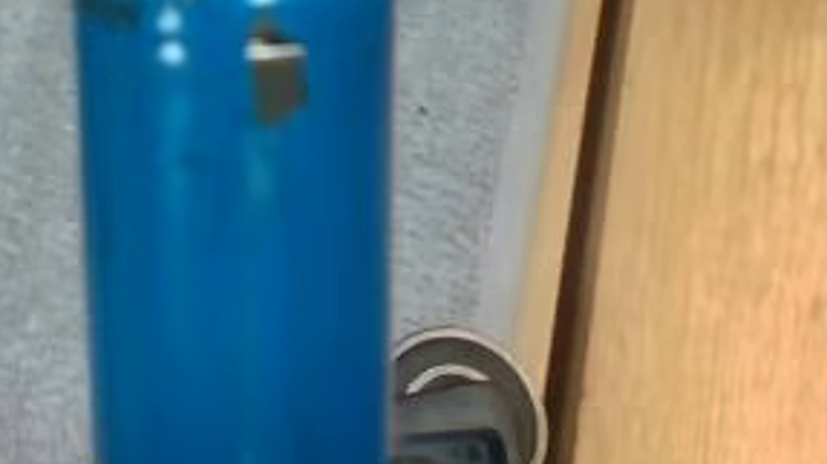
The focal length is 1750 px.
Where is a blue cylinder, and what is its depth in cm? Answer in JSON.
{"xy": [234, 50], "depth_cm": 8.0}
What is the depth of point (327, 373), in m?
0.09
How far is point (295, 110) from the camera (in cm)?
8.1
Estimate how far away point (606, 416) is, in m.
0.30
